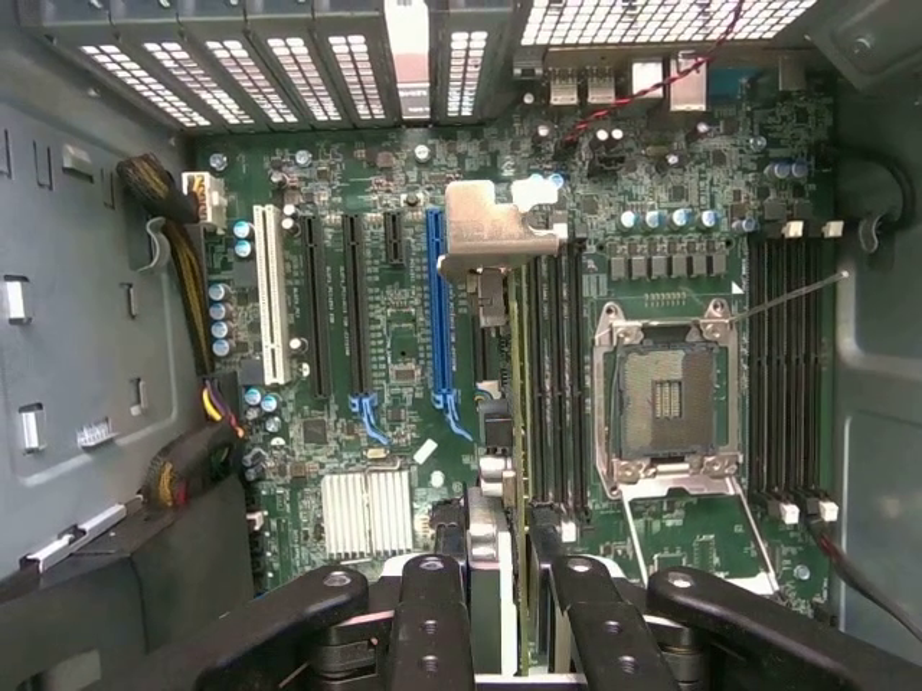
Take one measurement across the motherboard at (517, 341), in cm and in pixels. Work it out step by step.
Real size ≈ 31.5 cm
Endpoints: (215, 341), (830, 341)
Size in the image = 830 - 215 = 615 px
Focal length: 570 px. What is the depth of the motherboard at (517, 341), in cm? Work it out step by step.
Depth = focal length × real size / size in the image = 570 × 31.5 / 615 = 29.2 cm
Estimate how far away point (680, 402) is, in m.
0.294
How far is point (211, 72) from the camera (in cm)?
20.6
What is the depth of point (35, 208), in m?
0.174
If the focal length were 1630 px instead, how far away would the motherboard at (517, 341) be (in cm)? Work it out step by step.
Depth = focal length × real size / size in the image = 1630 × 31.5 / 615 = 83.5 cm
